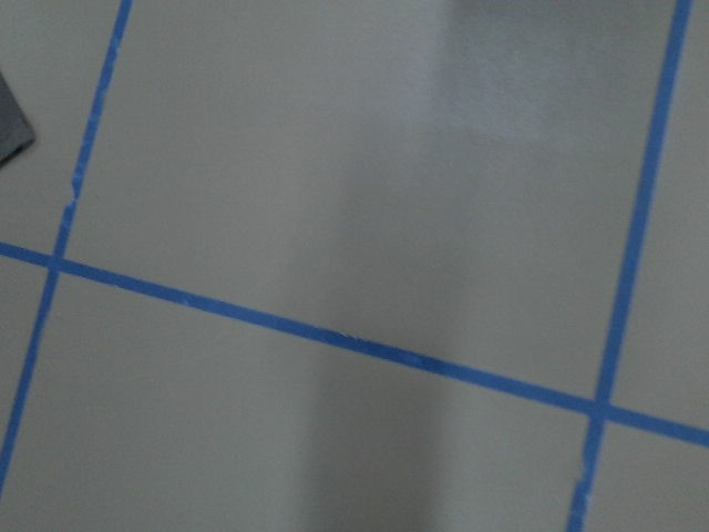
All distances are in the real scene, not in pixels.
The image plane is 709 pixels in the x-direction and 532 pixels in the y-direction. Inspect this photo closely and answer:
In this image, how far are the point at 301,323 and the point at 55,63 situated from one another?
289 millimetres

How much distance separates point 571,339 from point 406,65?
0.714 feet

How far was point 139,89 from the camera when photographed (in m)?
0.39

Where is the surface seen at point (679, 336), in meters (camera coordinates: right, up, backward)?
(0.204, -0.045, -0.322)

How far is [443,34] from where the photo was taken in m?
0.36

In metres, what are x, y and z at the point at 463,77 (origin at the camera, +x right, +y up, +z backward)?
(0.075, 0.130, -0.355)

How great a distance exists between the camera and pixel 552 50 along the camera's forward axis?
34.7cm

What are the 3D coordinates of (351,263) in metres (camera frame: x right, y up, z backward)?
(-0.003, 0.001, -0.358)

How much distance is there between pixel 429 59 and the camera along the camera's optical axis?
35.9cm

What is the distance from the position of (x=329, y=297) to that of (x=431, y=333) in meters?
0.07

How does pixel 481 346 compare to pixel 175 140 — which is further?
pixel 175 140

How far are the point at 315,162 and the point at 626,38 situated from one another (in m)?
0.23

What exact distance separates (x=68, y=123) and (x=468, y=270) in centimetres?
32.7

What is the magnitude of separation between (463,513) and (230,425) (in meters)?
0.17

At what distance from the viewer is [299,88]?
372 mm

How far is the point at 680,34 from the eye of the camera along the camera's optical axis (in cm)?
33.5

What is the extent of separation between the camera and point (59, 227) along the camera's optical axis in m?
0.40

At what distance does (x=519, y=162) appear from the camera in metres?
0.34

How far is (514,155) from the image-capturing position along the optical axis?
0.35 metres

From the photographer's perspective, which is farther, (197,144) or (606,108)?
(197,144)
